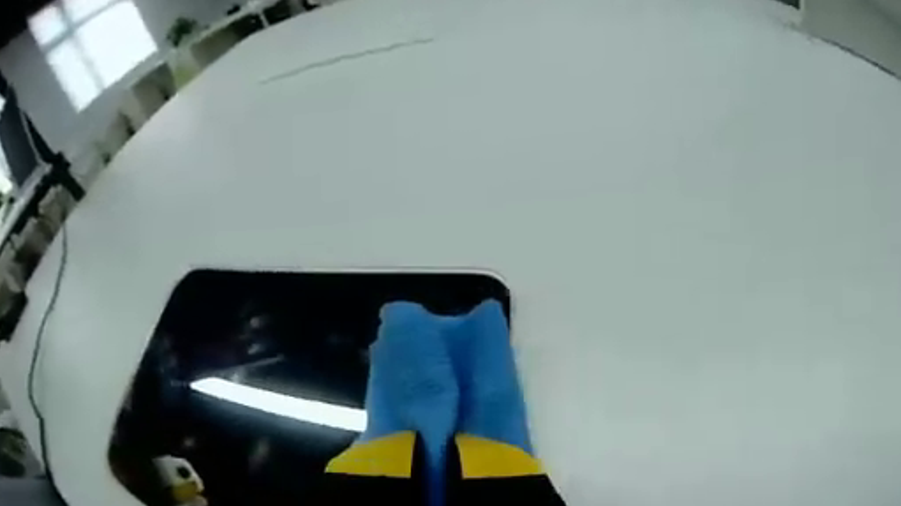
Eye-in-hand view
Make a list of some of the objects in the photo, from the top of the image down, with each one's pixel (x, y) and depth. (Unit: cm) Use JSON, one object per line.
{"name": "office chair", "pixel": [207, 48], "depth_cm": 287.1}
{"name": "office chair", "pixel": [156, 87], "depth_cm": 328.3}
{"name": "office chair", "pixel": [119, 131], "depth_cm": 331.9}

